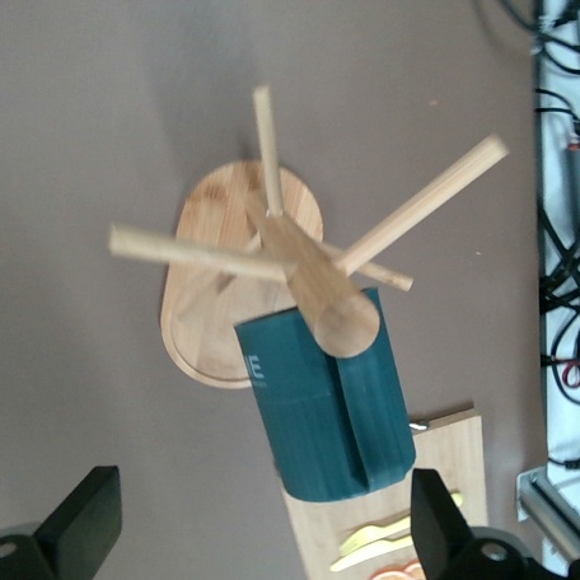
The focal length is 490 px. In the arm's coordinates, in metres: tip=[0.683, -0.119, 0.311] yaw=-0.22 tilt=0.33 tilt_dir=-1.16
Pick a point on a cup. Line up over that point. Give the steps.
Cup: pixel (324, 407)
Spot straight below the gripper: (216, 263)
Offset right in the image ≈ 0.036 m
Offset up in the image ≈ -0.004 m
Image right, in the arm's axes = (cos(yaw), sin(yaw)) = (cos(-0.22), sin(-0.22)) = (0.976, -0.218)
Image up, in the arm's axes = (-sin(yaw), cos(yaw)) = (0.218, 0.976)
Move = offset right × image right + offset up × image up = 0.036 × (0.976, -0.218) + (-0.004) × (0.218, 0.976) = (0.034, -0.012) m
New position = tip + move = (0.683, -0.119) + (0.034, -0.012) = (0.717, -0.131) m
Distance to move = √(0.034² + (-0.012)²) = 0.036 m
Lined up already (within 0.02 m)? 0.036 ≥ 0.02, so no
